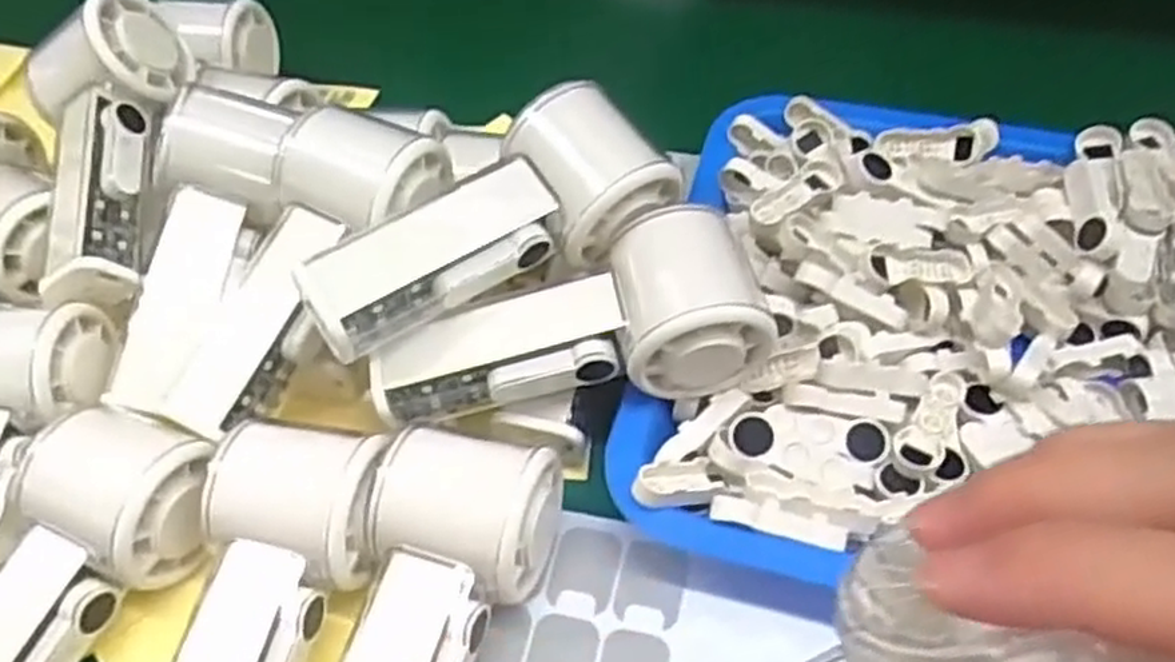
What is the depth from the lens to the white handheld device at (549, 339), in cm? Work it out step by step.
Edges: (384, 421), (740, 246)
Real span across the view ≈ 15.7 cm
Apparent span = √((740 − 384)² + (421 − 246)²) = 397 px
Focal length ≈ 930 px
Distance = focal length × real span ÷ apparent span = 930 × 15.7 ÷ 397 = 36.8 cm
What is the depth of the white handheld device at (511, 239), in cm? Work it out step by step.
Edges: (322, 338), (632, 125)
Real span across the view ≈ 15.0 cm
Apparent span = √((632 − 322)² + (338 − 125)²) = 376 px
Distance = focal length × real span ÷ apparent span = 930 × 15.0 ÷ 376 = 37.1 cm
